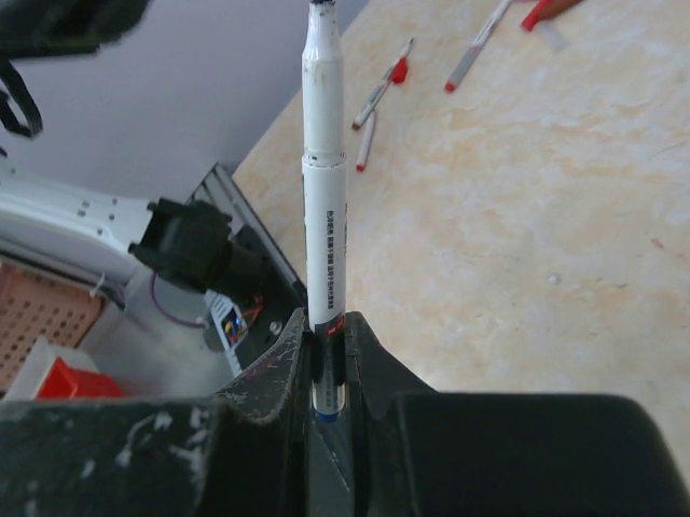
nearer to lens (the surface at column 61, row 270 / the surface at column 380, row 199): surface at column 380, row 199
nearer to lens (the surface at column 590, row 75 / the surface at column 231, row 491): surface at column 231, row 491
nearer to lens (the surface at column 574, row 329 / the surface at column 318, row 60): surface at column 318, row 60
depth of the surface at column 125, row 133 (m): 0.647
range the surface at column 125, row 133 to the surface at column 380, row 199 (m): 0.442
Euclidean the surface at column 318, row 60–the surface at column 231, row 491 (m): 0.069
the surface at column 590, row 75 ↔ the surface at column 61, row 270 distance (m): 0.784
